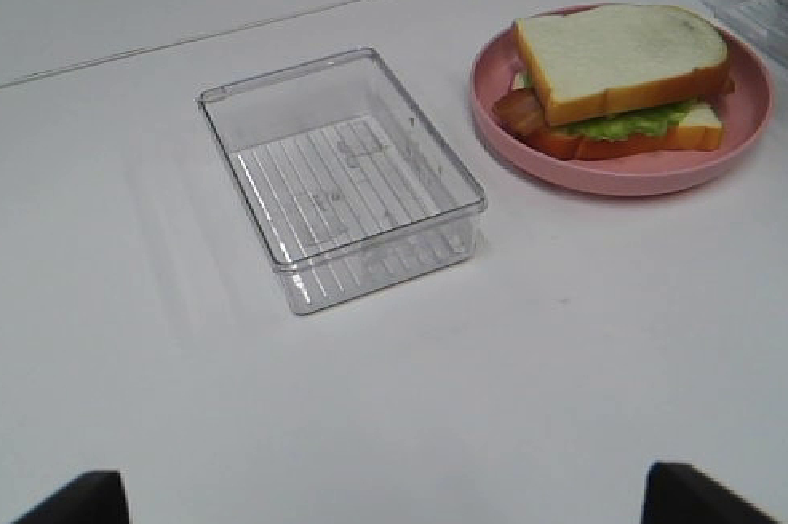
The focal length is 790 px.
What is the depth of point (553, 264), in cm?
49.2
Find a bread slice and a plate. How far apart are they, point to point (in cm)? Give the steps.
Bread slice: pixel (614, 58), depth ~ 53.2 cm
Plate: pixel (657, 173), depth ~ 50.0 cm
Difference across the image ~ 8.5 cm
Depth difference = 53.2 - 50.0 = 3.2 cm
Distance = sqrt(difference across the image**2 + depth difference**2) = sqrt(8.5**2 + 3.2**2) = 9.1 cm
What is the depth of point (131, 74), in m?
0.66
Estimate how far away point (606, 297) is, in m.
0.47
